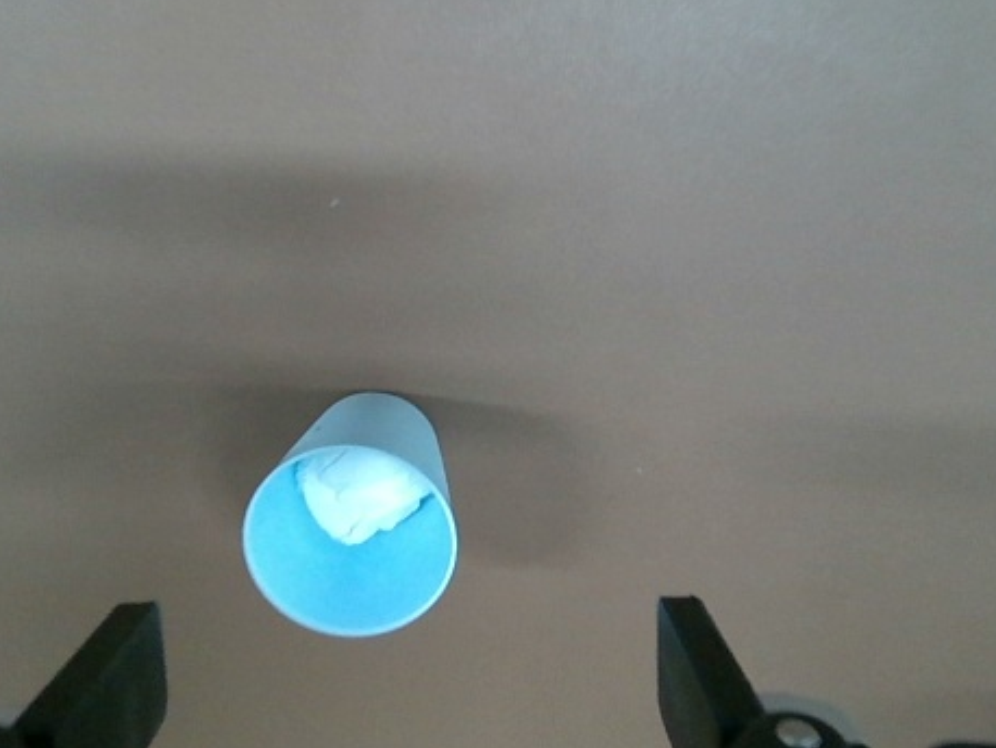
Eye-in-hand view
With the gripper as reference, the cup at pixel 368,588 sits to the left.
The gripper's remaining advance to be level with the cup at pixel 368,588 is 6.2 in.
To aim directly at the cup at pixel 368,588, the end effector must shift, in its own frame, down.
